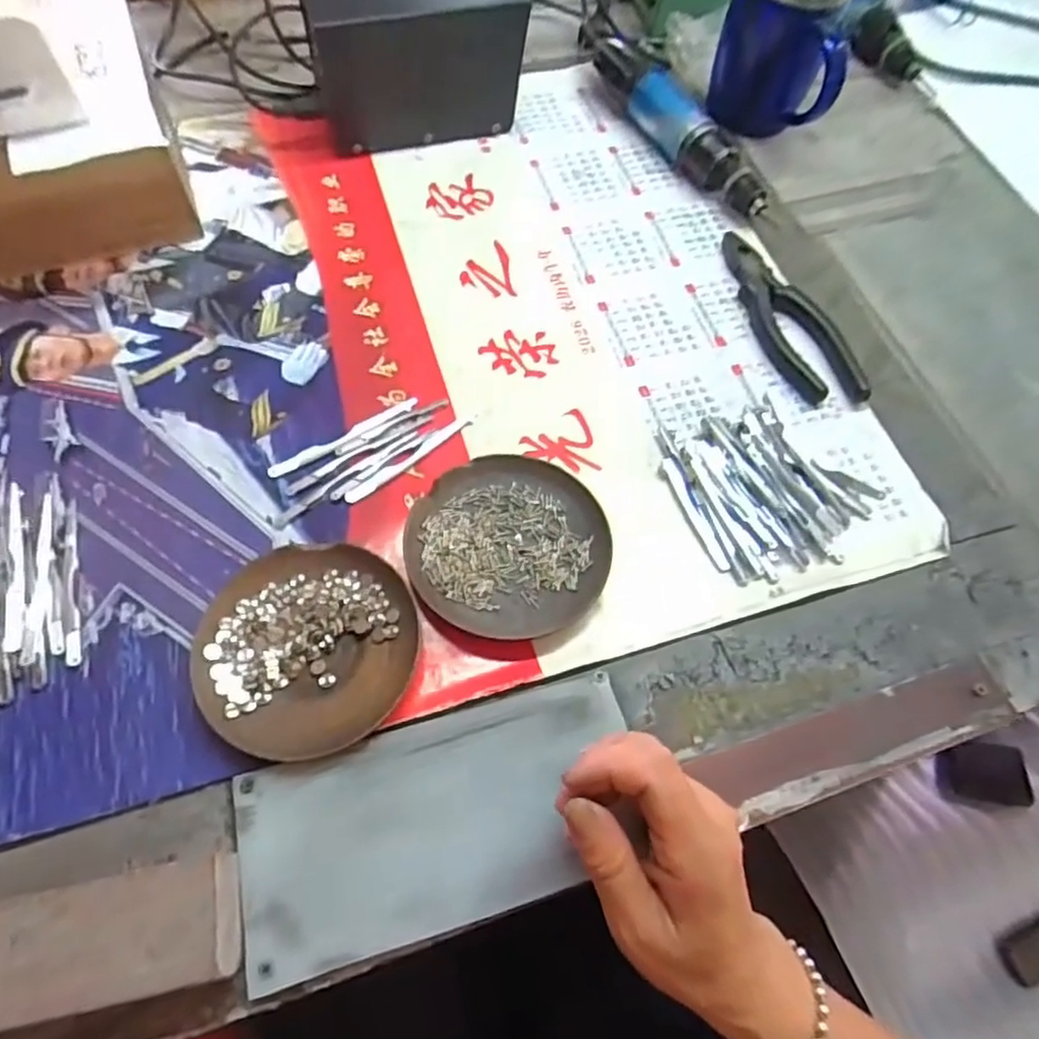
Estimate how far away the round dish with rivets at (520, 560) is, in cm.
40.0
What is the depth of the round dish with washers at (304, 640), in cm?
36.5
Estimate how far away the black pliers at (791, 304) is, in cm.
49.0
